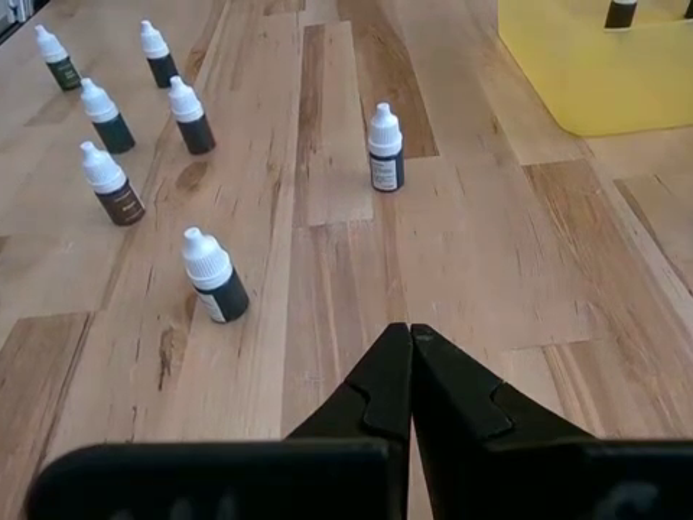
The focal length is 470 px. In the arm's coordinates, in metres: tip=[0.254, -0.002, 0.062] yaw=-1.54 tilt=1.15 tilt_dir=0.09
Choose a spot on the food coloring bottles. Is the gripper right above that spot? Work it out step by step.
Food coloring bottles: at (384, 149)
Spot straight below the gripper: (416, 470)
Error right in the image ≈ -0.004 m
Error up in the image ≈ 0.154 m
Image right, in the arm's axes = (cos(yaw), sin(yaw)) = (cos(-1.54), sin(-1.54)) = (0.031, -1.000)
Image up, in the arm's axes = (-sin(yaw), cos(yaw)) = (1.000, 0.031)
Move = error right · image right + error up · image up = -0.004 · (0.031, -1.000) + 0.154 · (1.000, 0.031) = (0.154, 0.009) m
Goal = tip + move = (0.254, -0.002) + (0.154, 0.009) = (0.408, 0.007) m
Length of the move = √(0.154² + 0.009²) = 0.154 m
Lined up (within 0.02 m)? 0.154 ≥ 0.02, so no
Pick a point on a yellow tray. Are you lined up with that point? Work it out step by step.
Yellow tray: at (650, 72)
Spot straight below the gripper: (416, 470)
Error right in the image ≈ 0.142 m
Error up in the image ≈ 0.189 m
Image right, in the arm's axes = (cos(yaw), sin(yaw)) = (cos(-1.54), sin(-1.54)) = (0.031, -1.000)
Image up, in the arm's axes = (-sin(yaw), cos(yaw)) = (1.000, 0.031)
Move = error right · image right + error up · image up = 0.142 · (0.031, -1.000) + 0.189 · (1.000, 0.031) = (0.193, -0.136) m
Goal = tip + move = (0.254, -0.002) + (0.193, -0.136) = (0.447, -0.138) m
Length of the move = √(0.193² + (-0.136)²) = 0.236 m
Lined up (within 0.02 m)? 0.236 ≥ 0.02, so no
